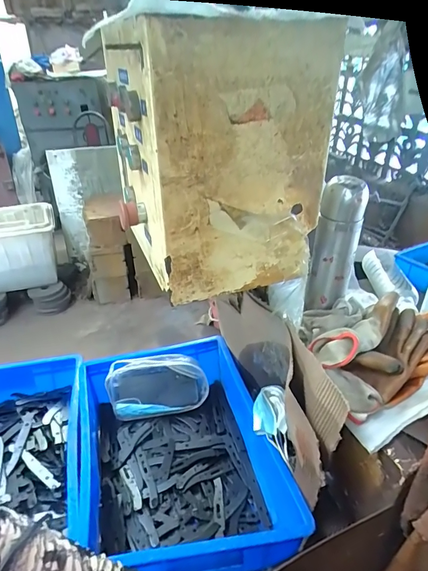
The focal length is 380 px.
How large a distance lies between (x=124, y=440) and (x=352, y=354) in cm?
47.0

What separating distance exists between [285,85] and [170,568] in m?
0.571

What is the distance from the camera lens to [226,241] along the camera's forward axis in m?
0.449

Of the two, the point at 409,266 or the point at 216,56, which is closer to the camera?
the point at 216,56

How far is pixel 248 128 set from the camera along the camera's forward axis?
1.285 ft

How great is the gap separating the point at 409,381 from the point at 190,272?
33.2 centimetres

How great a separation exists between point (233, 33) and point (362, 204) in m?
0.294

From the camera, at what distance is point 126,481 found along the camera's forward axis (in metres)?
0.658

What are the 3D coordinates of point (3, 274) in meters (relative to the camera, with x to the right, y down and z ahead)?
(-1.190, -0.064, 2.140)

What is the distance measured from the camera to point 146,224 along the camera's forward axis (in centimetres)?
52.3

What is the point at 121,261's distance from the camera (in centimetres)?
227.3

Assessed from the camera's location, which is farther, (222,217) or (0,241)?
(0,241)

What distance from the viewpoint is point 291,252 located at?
0.496 meters

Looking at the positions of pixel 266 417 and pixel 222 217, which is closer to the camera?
pixel 222 217

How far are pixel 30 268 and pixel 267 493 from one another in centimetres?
198.2

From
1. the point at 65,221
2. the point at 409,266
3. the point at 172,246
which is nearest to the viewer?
the point at 172,246

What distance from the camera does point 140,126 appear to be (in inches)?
16.67

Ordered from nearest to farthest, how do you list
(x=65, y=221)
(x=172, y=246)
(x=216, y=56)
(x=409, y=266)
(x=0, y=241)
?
(x=216, y=56)
(x=172, y=246)
(x=409, y=266)
(x=0, y=241)
(x=65, y=221)

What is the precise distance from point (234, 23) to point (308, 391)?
0.416 meters

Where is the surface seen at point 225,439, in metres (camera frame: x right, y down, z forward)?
(0.023, 0.299, 0.736)

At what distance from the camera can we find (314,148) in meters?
0.430

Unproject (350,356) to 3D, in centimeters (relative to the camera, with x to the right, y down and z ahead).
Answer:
(17.8, 9.3, 49.3)

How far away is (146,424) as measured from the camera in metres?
0.751
